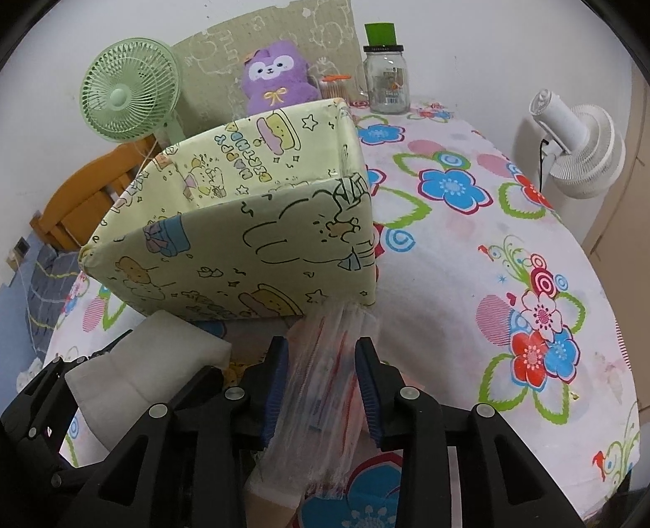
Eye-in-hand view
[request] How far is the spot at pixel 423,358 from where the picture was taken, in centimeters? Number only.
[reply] 13.8
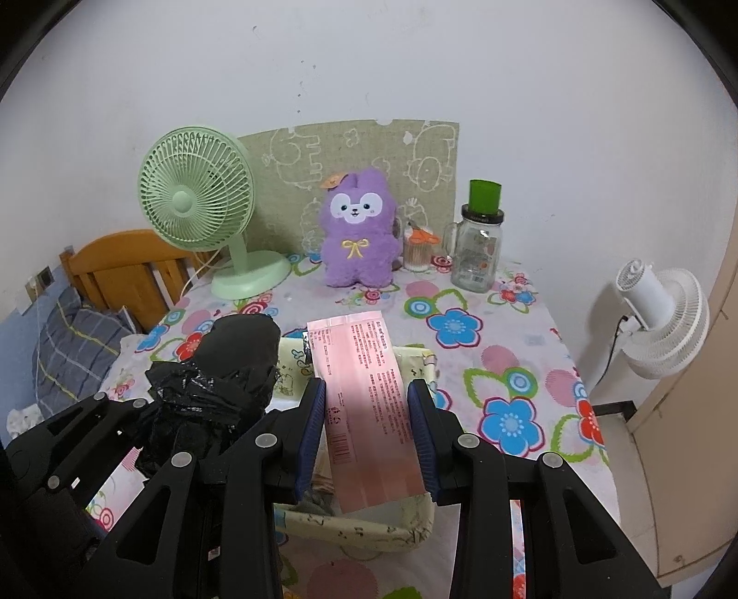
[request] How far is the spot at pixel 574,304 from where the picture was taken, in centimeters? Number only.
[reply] 60.5
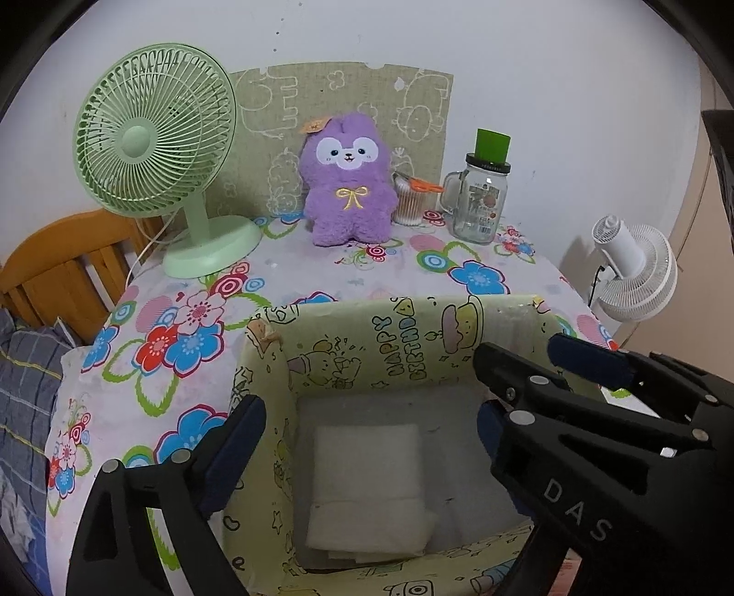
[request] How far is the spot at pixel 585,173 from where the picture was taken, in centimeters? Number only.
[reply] 47.9
